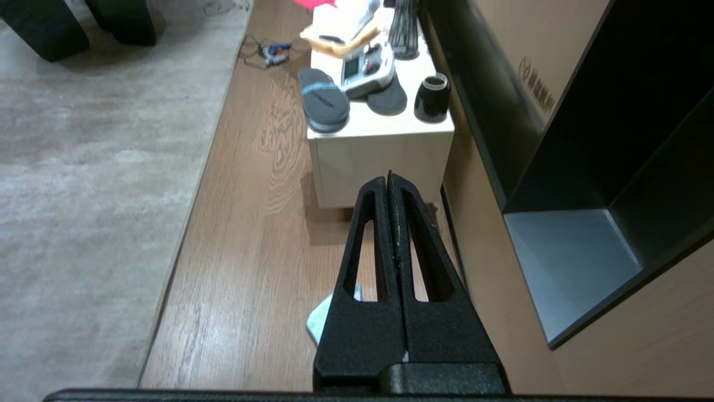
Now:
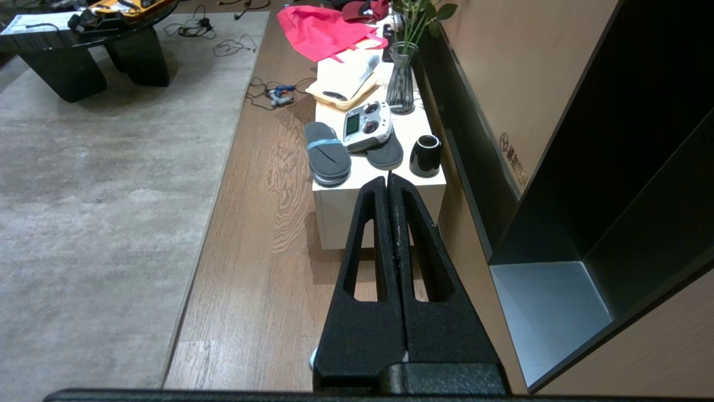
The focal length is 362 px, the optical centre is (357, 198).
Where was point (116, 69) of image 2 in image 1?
[99, 28]
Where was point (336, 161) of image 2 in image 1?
[333, 104]
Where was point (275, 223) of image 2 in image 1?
[269, 184]
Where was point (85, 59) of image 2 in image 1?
[66, 18]
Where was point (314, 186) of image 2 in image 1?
[310, 134]
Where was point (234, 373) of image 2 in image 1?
[226, 337]
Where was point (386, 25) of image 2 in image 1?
out of view
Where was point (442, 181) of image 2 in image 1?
[449, 127]
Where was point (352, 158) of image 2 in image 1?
[351, 104]
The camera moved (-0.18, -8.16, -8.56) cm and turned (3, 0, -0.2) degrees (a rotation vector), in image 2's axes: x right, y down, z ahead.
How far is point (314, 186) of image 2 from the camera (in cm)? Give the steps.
In image 1: (310, 134)
Lens distortion: small
Without the rotation = (310, 134) rotated by (-3, 0, 0.2) degrees = (311, 153)
Disparity in y = 153 − 186 = -33 px
Pixels from centre = 153 − 198 = -45 px
Depth = (focal length × move down − pixels from centre × move ahead) / disparity = (362 × (-8.16) − (-45) × (-8.56)) / (-33) = (-2953.92 − 385.2) / (-33) = -3339.12 / (-33) = 101.2 cm
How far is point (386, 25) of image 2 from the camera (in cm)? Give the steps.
In image 1: out of view, so can't triangulate
Estimated depth ≈ 162.4 cm
